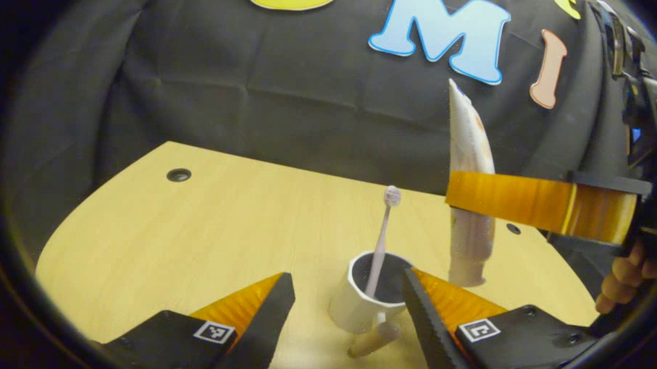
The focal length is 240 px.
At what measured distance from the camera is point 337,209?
465mm

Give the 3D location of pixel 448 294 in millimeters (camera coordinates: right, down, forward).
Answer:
(63, 70, 100)

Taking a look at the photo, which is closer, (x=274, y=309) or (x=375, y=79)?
(x=274, y=309)

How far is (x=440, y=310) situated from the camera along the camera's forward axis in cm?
8.6

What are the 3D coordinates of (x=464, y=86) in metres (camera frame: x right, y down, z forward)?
(0.348, -0.284, 0.470)

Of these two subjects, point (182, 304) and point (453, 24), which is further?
point (453, 24)

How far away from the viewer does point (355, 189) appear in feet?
1.846

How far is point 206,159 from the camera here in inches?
20.99

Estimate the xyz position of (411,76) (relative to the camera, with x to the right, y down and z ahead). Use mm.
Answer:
(195, -291, 467)

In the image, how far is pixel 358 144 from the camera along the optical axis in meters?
0.565

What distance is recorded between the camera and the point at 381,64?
46.2 cm

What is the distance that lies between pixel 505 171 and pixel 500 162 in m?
0.037

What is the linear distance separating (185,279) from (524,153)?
2.832ft

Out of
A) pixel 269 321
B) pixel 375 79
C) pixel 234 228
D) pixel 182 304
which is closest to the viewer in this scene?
pixel 269 321

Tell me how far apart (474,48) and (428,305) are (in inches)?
25.23

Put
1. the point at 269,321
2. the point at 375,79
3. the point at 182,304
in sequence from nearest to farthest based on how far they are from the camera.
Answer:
the point at 269,321, the point at 182,304, the point at 375,79

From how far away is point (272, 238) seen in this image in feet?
1.145

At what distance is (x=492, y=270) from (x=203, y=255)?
497 millimetres

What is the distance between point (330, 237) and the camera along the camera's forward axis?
0.382m

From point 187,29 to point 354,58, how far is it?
1.629ft

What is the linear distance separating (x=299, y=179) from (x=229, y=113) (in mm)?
277

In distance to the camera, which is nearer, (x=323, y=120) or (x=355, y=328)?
(x=355, y=328)

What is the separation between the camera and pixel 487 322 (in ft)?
0.195
